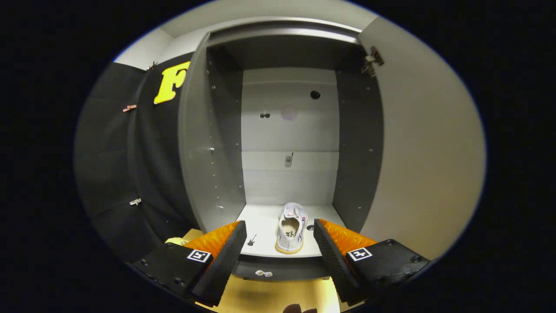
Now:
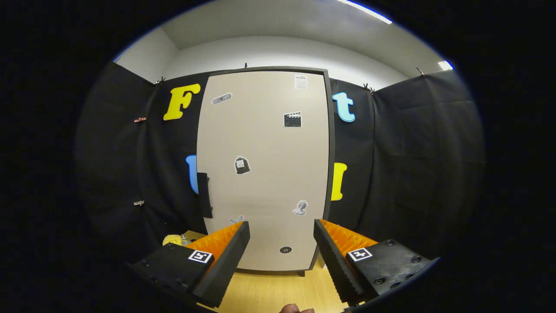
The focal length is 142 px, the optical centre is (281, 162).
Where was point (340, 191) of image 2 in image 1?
hidden
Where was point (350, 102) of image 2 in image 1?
hidden
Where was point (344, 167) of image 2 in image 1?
hidden
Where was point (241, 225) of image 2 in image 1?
on the gripper
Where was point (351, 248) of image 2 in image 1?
on the gripper
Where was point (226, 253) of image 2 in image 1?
on the gripper
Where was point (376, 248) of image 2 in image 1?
on the gripper
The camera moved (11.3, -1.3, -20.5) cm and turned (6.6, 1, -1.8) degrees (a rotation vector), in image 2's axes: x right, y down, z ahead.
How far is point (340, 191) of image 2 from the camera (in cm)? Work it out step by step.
In image 1: hidden, so can't triangulate
Depth by eye ~ 86.3 cm
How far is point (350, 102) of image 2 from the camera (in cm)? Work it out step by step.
In image 1: hidden, so can't triangulate
Depth by eye ~ 82.6 cm
